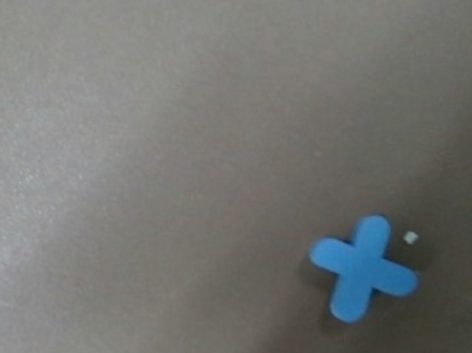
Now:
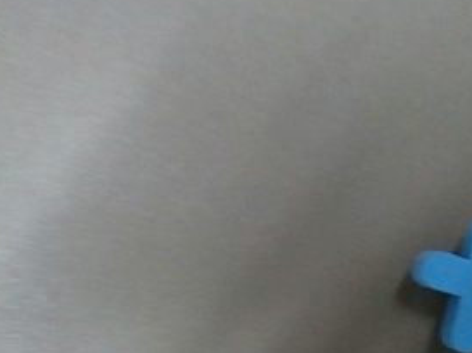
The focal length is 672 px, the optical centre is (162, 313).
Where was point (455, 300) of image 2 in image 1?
[342, 279]
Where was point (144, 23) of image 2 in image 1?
[104, 34]
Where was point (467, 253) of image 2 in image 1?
[353, 242]
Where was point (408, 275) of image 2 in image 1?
[307, 257]
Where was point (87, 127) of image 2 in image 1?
[52, 117]
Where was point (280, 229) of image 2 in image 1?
[206, 212]
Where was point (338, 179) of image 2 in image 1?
[255, 174]
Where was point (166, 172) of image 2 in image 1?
[115, 159]
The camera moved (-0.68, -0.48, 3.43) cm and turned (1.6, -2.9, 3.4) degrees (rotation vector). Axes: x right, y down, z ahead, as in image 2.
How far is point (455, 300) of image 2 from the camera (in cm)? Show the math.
In image 1: (342, 279)
Lens distortion: small
Without the rotation = (342, 279) rotated by (-1.6, 2.9, -3.4) degrees = (377, 286)
Disparity in x = 377 − 455 = -78 px
Pixels from centre = 377 − 162 = 215 px
Depth = (focal length × move right − pixels from centre × move ahead) / disparity = (672 × (-0.68) − 215 × 3.43) / (-78) = (-456.96 − 737.45) / (-78) = -1194.41 / (-78) = 15.3 cm
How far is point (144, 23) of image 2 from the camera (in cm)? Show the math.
In image 1: (104, 34)
Lens distortion: small
Without the rotation = (104, 34) rotated by (-1.6, 2.9, -3.4) degrees = (123, 60)
Disparity in y = 60 − 23 = 37 px
Pixels from centre = 60 − 313 = -253 px
Depth = (focal length × move down − pixels from centre × move ahead) / disparity = (672 × (-0.48) − (-253) × 3.43) / 37 = (-322.56 − (-867.79)) / 37 = 545.23 / 37 = 14.7 cm
